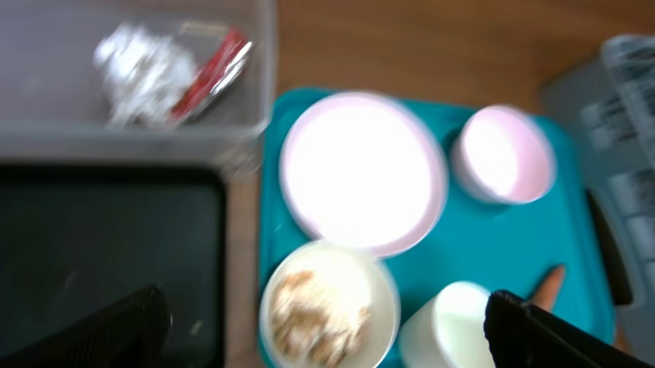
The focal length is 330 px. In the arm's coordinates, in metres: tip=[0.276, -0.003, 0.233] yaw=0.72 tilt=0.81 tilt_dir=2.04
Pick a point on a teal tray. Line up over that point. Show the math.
Teal tray: pixel (494, 244)
Where the gripper would land: (263, 295)
Offset right in the picture ≈ 0.270 m
Offset up in the picture ≈ 0.060 m
Picture right, in the arm's axes = (cos(yaw), sin(yaw)) = (cos(0.72), sin(0.72)) = (0.752, 0.659)
Picture up, in the arm's axes = (-sin(yaw), cos(yaw)) = (-0.659, 0.752)
Move = offset right × picture right + offset up × picture up = 0.270 × (0.752, 0.659) + 0.060 × (-0.659, 0.752) = (0.164, 0.223) m
Target = tip + move = (0.276, -0.003) + (0.164, 0.223) = (0.440, 0.220) m
Length of the move = √(0.164² + 0.223²) = 0.277 m
Lined up already (within 0.02 m)? 0.277 ≥ 0.02, so no
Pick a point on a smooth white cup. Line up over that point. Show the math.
Smooth white cup: pixel (501, 153)
Where the gripper would land: (263, 295)
Offset right in the picture ≈ 0.294 m
Offset up in the picture ≈ 0.178 m
Picture right, in the arm's axes = (cos(yaw), sin(yaw)) = (cos(0.72), sin(0.72)) = (0.752, 0.659)
Picture up, in the arm's axes = (-sin(yaw), cos(yaw)) = (-0.659, 0.752)
Move = offset right × picture right + offset up × picture up = 0.294 × (0.752, 0.659) + 0.178 × (-0.659, 0.752) = (0.104, 0.328) m
Target = tip + move = (0.276, -0.003) + (0.104, 0.328) = (0.380, 0.325) m
Length of the move = √(0.104² + 0.328²) = 0.344 m
Lined up already (within 0.02 m)? 0.344 ≥ 0.02, so no
